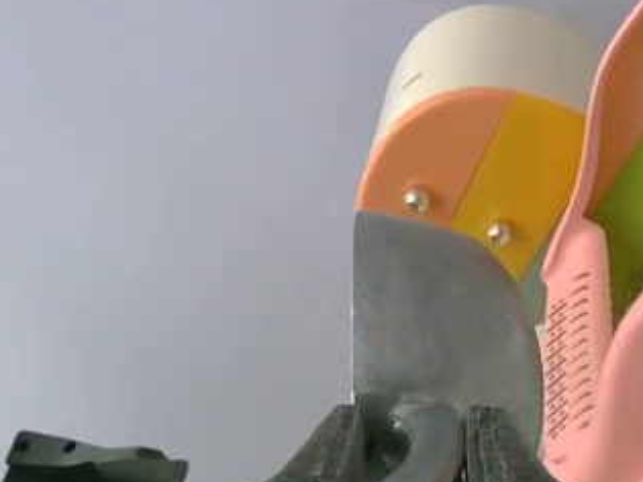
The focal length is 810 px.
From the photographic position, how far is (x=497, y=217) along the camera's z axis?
2.136 feet

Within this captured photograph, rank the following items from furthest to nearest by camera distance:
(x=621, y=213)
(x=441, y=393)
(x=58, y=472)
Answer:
1. (x=621, y=213)
2. (x=58, y=472)
3. (x=441, y=393)

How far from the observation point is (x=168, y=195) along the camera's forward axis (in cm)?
92.1

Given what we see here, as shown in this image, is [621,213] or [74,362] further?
[74,362]

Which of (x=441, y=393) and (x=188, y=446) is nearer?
(x=441, y=393)

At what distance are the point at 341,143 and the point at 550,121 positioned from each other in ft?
1.167

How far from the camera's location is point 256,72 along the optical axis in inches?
36.18

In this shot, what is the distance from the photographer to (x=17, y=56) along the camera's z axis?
918mm

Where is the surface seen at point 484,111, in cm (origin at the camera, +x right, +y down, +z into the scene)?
(12.3, -9.7, 60.2)

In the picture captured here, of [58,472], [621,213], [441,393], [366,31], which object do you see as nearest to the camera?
[441,393]

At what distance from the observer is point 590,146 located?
54.7 cm

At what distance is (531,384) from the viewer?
15.7cm

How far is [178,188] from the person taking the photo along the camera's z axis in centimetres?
92.1

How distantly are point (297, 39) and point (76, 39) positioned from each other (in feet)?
0.752

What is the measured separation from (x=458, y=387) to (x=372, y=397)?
18mm

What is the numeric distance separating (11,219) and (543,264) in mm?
588

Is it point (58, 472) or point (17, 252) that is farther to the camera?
point (17, 252)

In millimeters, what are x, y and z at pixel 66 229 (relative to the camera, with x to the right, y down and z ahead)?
(-270, -9, 922)

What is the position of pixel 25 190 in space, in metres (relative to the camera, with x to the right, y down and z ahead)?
(-0.309, -0.050, 0.921)

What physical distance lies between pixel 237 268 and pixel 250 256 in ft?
0.063

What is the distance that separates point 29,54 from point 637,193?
2.135ft

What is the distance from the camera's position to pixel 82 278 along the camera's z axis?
92.4 centimetres

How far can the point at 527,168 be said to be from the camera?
621 mm
